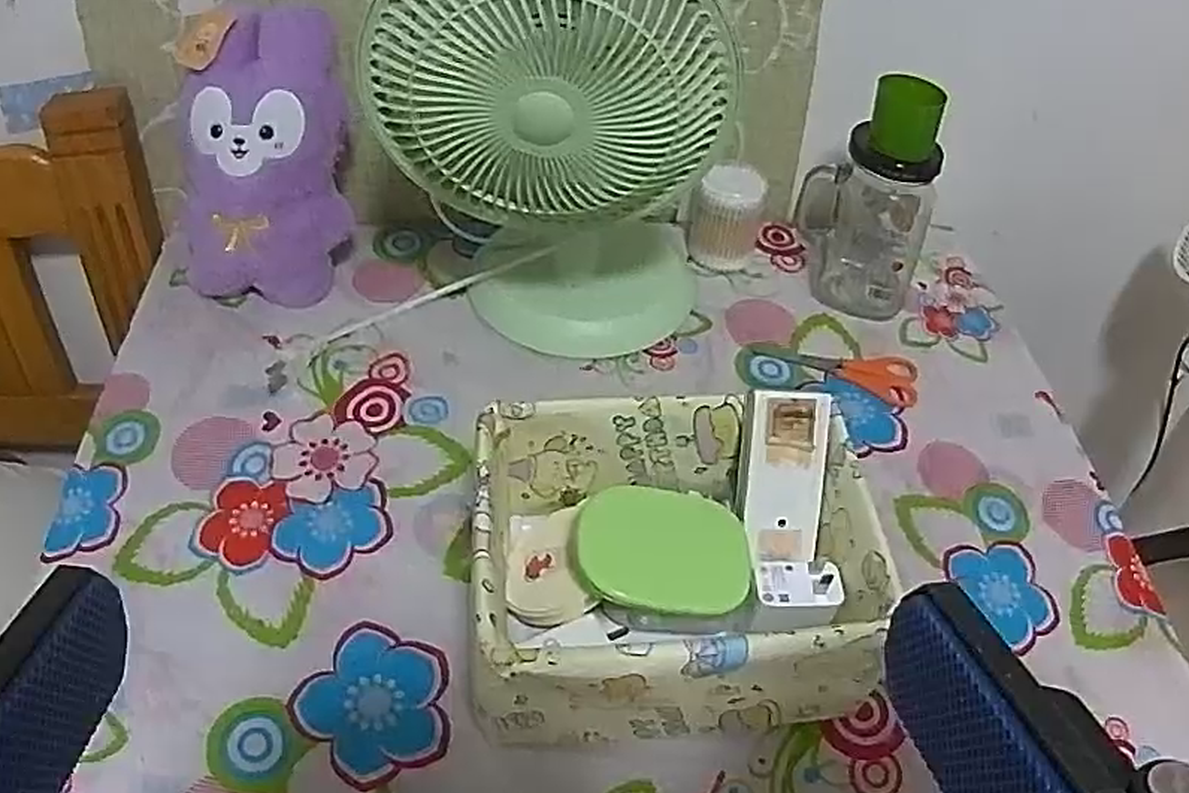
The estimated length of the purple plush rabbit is 22 centimeters.
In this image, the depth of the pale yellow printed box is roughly 49 centimeters.
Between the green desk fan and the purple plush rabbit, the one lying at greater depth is the purple plush rabbit.
